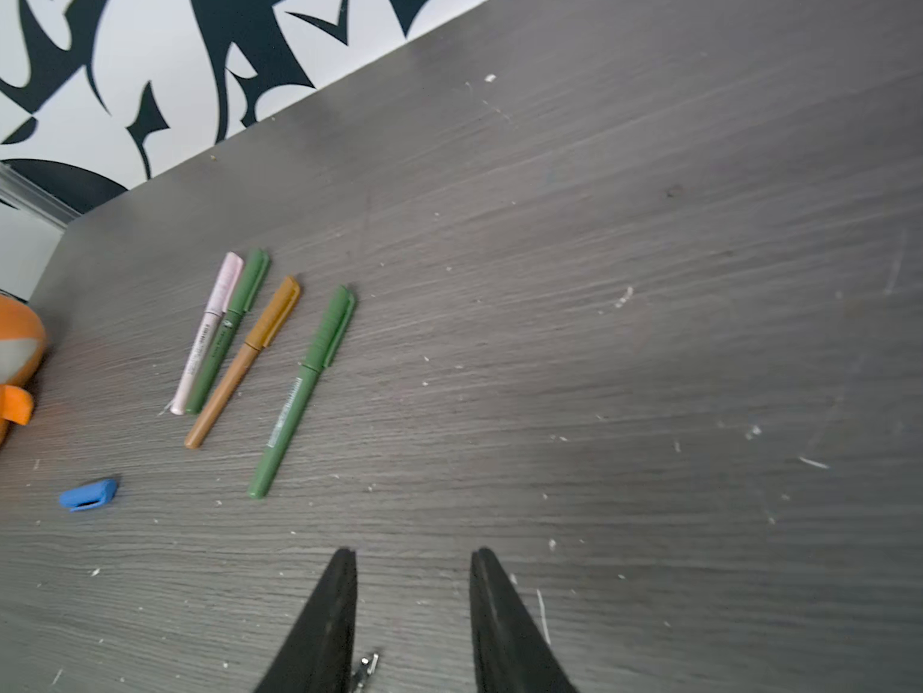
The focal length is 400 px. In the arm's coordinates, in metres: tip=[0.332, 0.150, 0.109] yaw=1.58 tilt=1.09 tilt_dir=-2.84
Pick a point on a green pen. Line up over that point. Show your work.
Green pen: at (318, 358)
Spot straight below the gripper: (525, 580)
Error right in the image ≈ -0.115 m
Error up in the image ≈ 0.122 m
Image right, in the arm's axes = (cos(yaw), sin(yaw)) = (cos(1.58), sin(1.58)) = (-0.009, 1.000)
Image up, in the arm's axes = (-sin(yaw), cos(yaw)) = (-1.000, -0.009)
Move = error right · image right + error up · image up = -0.115 · (-0.009, 1.000) + 0.122 · (-1.000, -0.009) = (-0.121, -0.116) m
Target = tip + move = (0.332, 0.150) + (-0.121, -0.116) = (0.211, 0.034) m
Length of the move = √((-0.121)² + (-0.116)²) = 0.168 m
Lined up to begin with (within 0.02 m)? 0.168 ≥ 0.02, so no
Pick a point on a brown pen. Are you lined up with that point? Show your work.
Brown pen: at (274, 315)
Spot straight below the gripper: (525, 580)
Error right in the image ≈ -0.160 m
Error up in the image ≈ 0.166 m
Image right, in the arm's axes = (cos(yaw), sin(yaw)) = (cos(1.58), sin(1.58)) = (-0.009, 1.000)
Image up, in the arm's axes = (-sin(yaw), cos(yaw)) = (-1.000, -0.009)
Move = error right · image right + error up · image up = -0.160 · (-0.009, 1.000) + 0.166 · (-1.000, -0.009) = (-0.165, -0.161) m
Target = tip + move = (0.332, 0.150) + (-0.165, -0.161) = (0.167, -0.011) m
Length of the move = √((-0.165)² + (-0.161)²) = 0.231 m
Lined up (within 0.02 m)? 0.231 ≥ 0.02, so no
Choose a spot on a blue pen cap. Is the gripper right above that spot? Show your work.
Blue pen cap: at (90, 496)
Spot straight below the gripper: (525, 580)
Error right in the image ≈ -0.331 m
Error up in the image ≈ 0.063 m
Image right, in the arm's axes = (cos(yaw), sin(yaw)) = (cos(1.58), sin(1.58)) = (-0.009, 1.000)
Image up, in the arm's axes = (-sin(yaw), cos(yaw)) = (-1.000, -0.009)
Move = error right · image right + error up · image up = -0.331 · (-0.009, 1.000) + 0.063 · (-1.000, -0.009) = (-0.060, -0.332) m
Target = tip + move = (0.332, 0.150) + (-0.060, -0.332) = (0.272, -0.182) m
Length of the move = √((-0.060)² + (-0.332)²) = 0.337 m
Lined up (within 0.02 m)? 0.337 ≥ 0.02, so no
